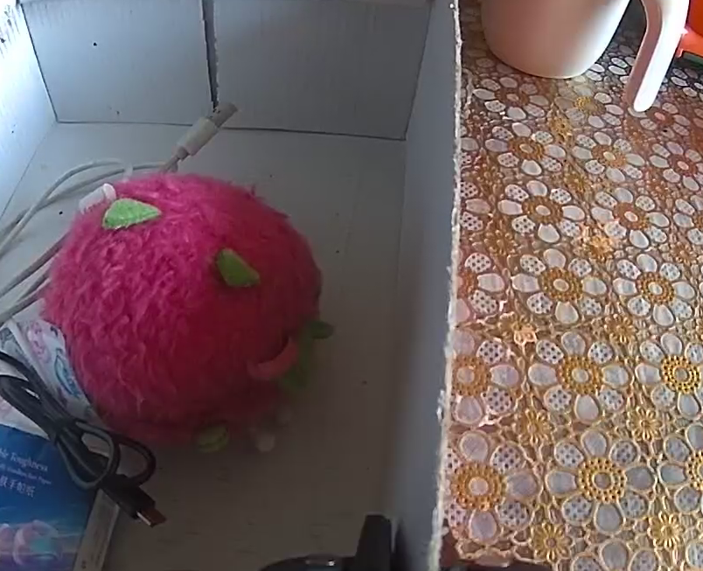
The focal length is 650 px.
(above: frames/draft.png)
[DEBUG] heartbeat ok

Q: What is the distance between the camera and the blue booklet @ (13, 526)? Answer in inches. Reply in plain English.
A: Close to 7 inches.
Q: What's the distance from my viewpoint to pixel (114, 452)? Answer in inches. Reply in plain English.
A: Looks like 7 inches.
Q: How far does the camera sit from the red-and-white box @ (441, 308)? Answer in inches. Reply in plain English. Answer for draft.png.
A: The camera is 5 inches from the red-and-white box @ (441, 308).
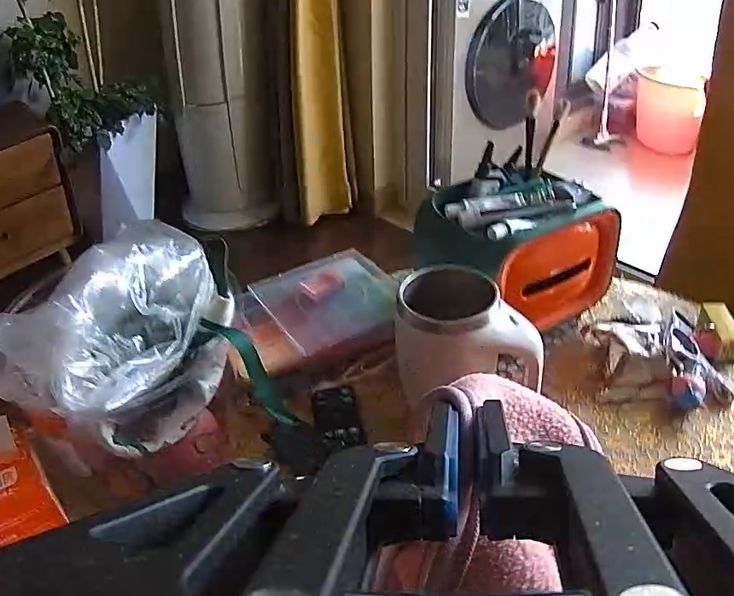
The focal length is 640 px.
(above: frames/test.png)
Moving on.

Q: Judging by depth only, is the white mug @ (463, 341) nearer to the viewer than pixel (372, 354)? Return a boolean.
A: true
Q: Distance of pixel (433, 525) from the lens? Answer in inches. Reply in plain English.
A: It's 4 inches away.
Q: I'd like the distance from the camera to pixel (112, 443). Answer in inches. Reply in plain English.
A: 19 inches.
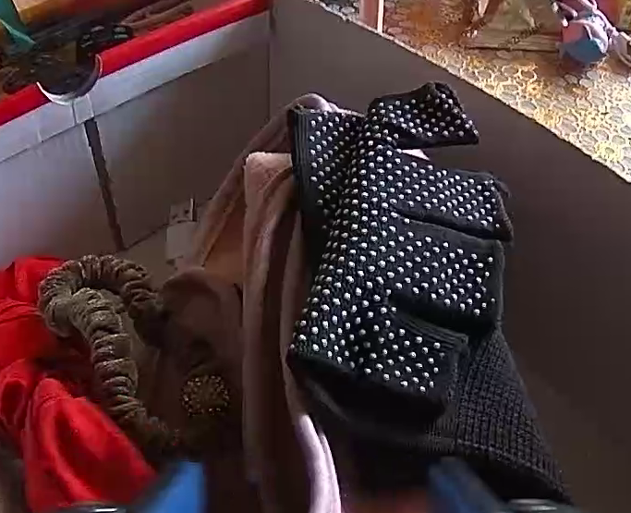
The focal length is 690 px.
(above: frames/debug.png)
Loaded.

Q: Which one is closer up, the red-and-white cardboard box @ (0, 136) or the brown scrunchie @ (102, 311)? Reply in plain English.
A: The brown scrunchie is nearer the lens.
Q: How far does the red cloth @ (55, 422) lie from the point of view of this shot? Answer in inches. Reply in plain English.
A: 7 inches.
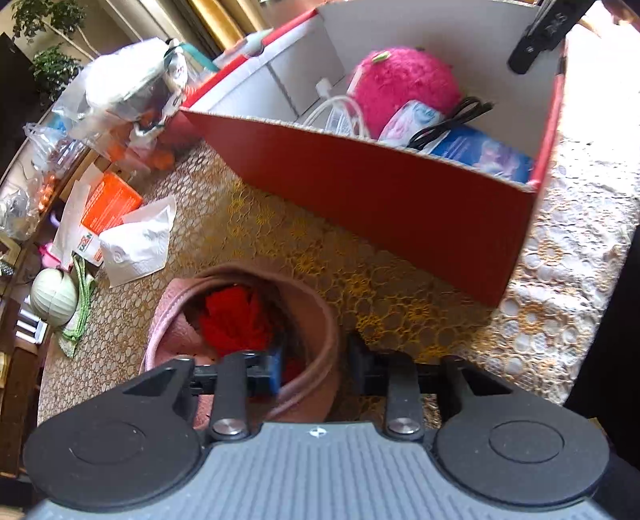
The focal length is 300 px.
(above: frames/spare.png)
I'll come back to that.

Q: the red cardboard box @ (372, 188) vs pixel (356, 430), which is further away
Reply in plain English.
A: The farther one is the red cardboard box @ (372, 188).
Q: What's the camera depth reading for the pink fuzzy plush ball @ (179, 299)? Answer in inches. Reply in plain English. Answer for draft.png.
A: Maybe 7 inches.
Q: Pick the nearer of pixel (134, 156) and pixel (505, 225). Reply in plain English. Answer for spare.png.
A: That would be pixel (505, 225).
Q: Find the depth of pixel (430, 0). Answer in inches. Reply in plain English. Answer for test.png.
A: Depth: 61 inches.
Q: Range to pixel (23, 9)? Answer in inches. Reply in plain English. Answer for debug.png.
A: Approximately 18 inches.
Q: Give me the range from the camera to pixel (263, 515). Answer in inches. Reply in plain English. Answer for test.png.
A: Maybe 3 inches.
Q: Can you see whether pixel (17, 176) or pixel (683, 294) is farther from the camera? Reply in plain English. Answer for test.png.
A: Pixel (17, 176), I'd say.
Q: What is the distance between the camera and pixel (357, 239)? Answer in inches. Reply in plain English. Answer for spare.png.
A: The depth is 9 inches.
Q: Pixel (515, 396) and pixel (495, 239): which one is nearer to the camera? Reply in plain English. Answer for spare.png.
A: Going with pixel (515, 396).
